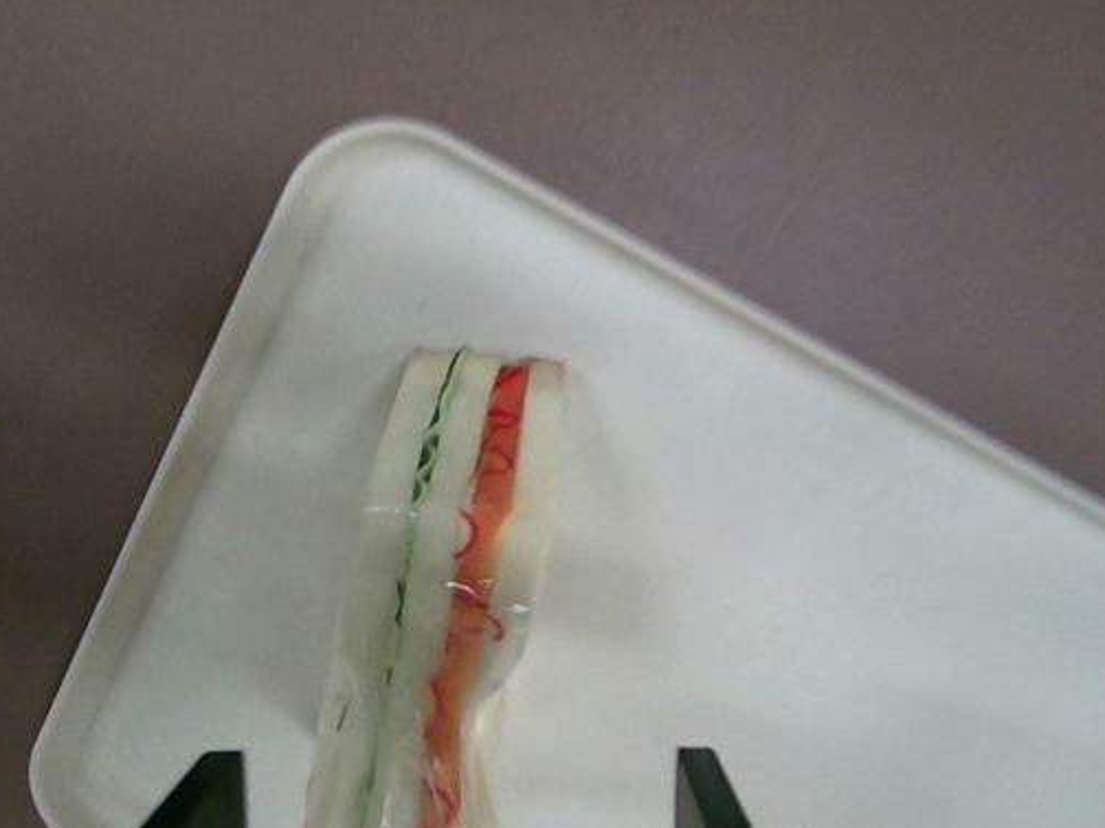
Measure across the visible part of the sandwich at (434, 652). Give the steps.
Physical span ≈ 4.6 cm
Edges: (335, 637), (515, 666)
Apparent span = √((515 − 335)² + (666 − 637)²) = 182 px
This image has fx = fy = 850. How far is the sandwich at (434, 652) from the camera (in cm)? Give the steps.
Distance from the camera = focal length × physical span / apparent span = 850 × 4.6 / 182 = 21.5 cm
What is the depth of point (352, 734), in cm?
19.6
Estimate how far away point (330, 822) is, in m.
0.189
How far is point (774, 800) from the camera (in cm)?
30.2
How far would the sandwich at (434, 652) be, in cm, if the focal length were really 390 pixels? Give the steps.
Distance from the camera = focal length × physical span / apparent span = 390 × 4.6 / 182 = 9.9 cm
